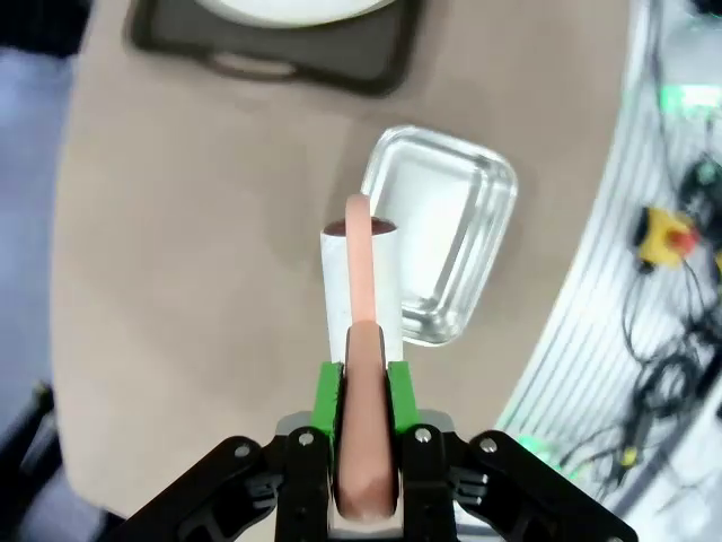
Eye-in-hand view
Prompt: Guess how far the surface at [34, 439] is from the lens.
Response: The camera sees the surface at [34, 439] at a depth of 125.2 centimetres.

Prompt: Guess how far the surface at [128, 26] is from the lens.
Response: The camera sees the surface at [128, 26] at a depth of 30.5 centimetres.

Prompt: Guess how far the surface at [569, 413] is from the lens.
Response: The camera sees the surface at [569, 413] at a depth of 65.4 centimetres.

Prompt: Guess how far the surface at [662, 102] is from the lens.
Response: The camera sees the surface at [662, 102] at a depth of 48.9 centimetres.

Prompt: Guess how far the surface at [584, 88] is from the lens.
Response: The camera sees the surface at [584, 88] at a depth of 35.8 centimetres.

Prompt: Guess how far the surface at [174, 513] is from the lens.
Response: The camera sees the surface at [174, 513] at a depth of 7.7 centimetres.

